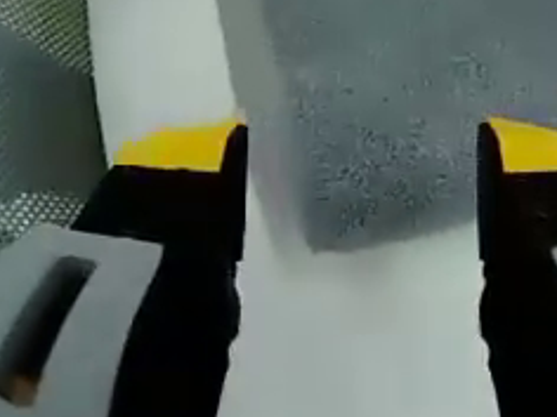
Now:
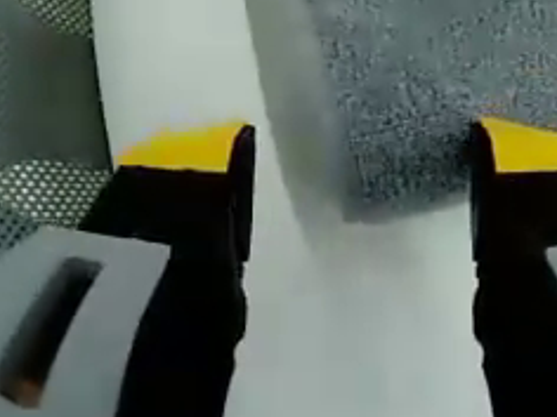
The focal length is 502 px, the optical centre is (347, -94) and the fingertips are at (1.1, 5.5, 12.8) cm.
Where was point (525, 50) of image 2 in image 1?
[470, 109]
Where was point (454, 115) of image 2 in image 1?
[403, 165]
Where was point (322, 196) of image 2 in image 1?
[297, 228]
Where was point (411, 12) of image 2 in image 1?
[375, 67]
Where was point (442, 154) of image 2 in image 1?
[393, 199]
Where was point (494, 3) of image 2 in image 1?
[445, 65]
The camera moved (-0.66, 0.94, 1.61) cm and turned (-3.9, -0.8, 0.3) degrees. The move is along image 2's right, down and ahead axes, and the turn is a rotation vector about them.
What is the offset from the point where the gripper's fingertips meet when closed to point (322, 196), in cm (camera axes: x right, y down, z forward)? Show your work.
In image 1: (297, 228)
Lens distortion: too large to triangulate
Depth by eye ≈ 13.9 cm
Right of the camera ≈ -0.8 cm
Down from the camera ≈ 9.2 cm
Offset = (right, down, depth) - fingertips = (-0.8, 9.2, 13.9) - (1.1, 5.5, 12.8) = (-1.9, 3.7, 1.1) cm
Would the fingertips close on that exact spot? no
